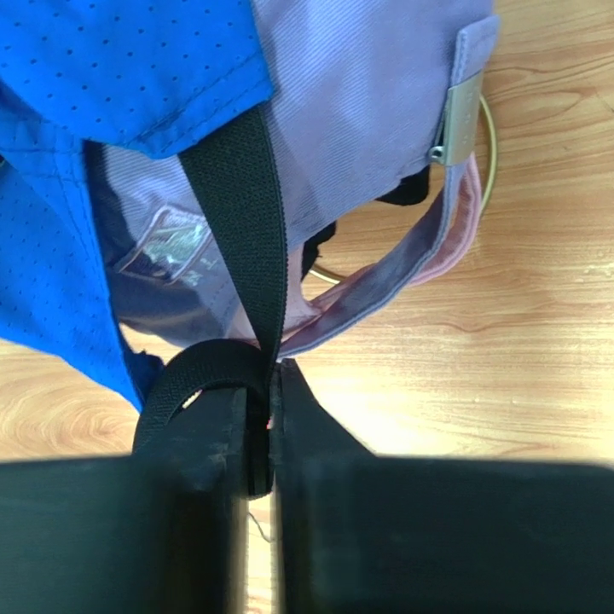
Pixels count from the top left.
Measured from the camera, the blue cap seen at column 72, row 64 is 11cm away.
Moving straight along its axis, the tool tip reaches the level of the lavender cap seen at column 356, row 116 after 3cm.
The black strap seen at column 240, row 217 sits 5cm from the gripper's fingertips.
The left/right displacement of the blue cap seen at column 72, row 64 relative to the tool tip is 4cm left.
